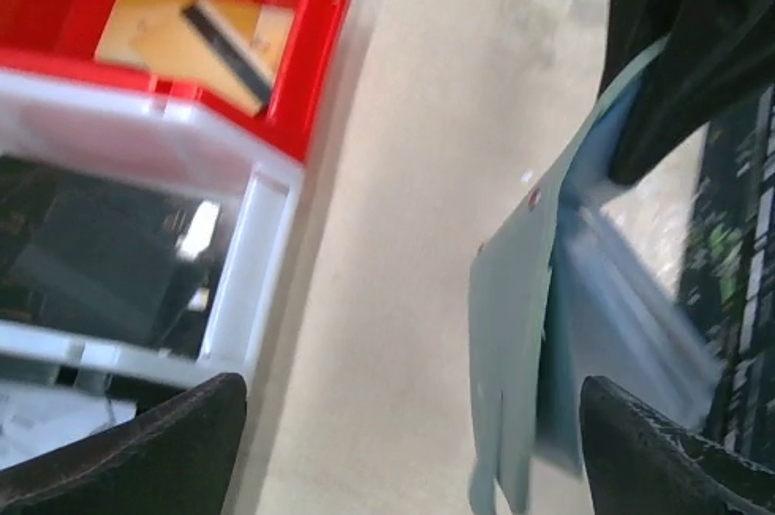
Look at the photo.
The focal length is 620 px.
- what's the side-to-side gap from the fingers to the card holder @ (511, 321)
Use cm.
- Right: 2.6 centimetres
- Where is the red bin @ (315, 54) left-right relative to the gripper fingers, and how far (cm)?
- Left: 6.1 centimetres
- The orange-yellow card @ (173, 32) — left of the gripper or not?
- Yes
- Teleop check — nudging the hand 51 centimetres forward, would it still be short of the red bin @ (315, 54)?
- No
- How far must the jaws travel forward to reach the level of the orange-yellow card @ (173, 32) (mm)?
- About 275 millimetres
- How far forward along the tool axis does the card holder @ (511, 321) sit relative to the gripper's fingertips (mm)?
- About 29 millimetres
